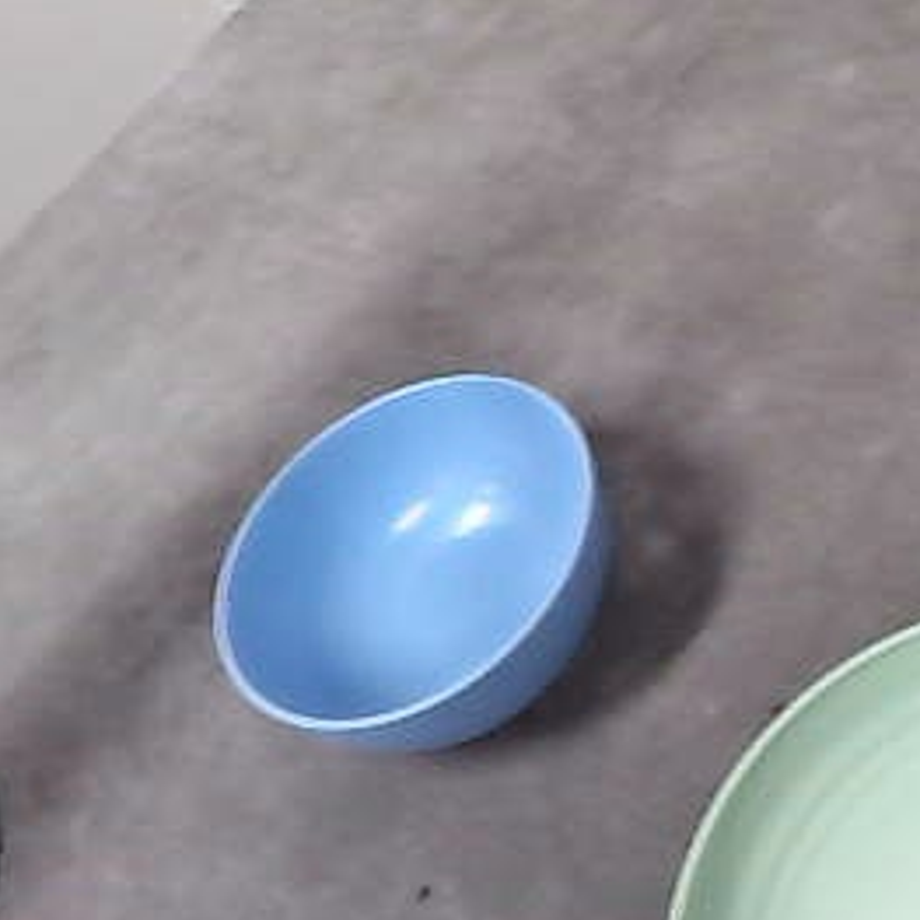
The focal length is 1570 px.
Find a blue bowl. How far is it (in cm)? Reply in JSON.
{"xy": [411, 575], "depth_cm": 55.2}
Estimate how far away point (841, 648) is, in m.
0.474
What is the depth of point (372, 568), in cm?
55.2
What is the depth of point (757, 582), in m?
0.503
